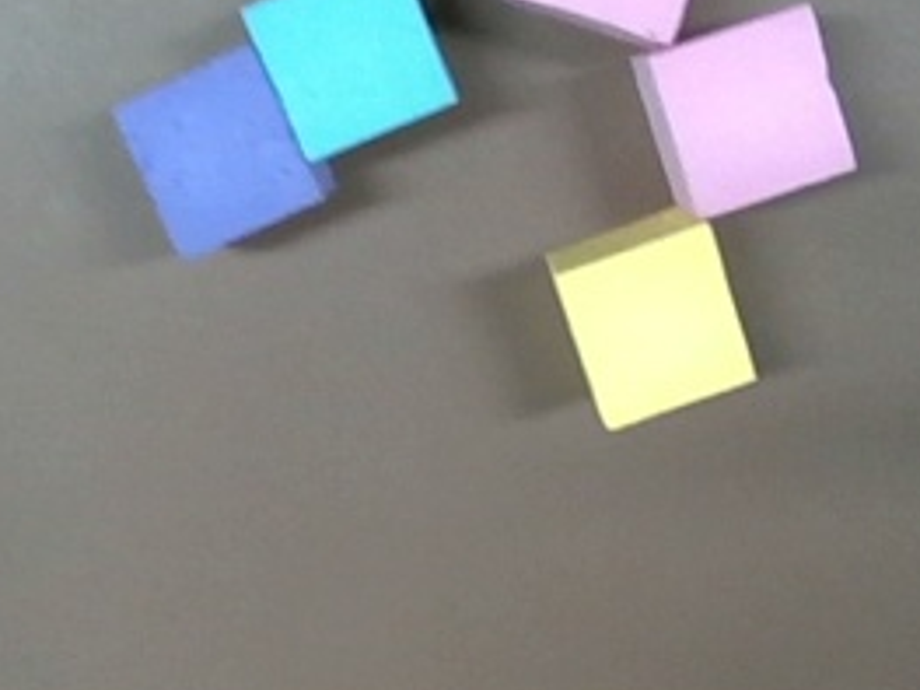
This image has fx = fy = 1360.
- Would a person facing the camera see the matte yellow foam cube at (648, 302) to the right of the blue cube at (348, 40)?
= no
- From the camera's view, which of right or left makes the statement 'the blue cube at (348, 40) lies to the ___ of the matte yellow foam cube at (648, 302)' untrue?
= right
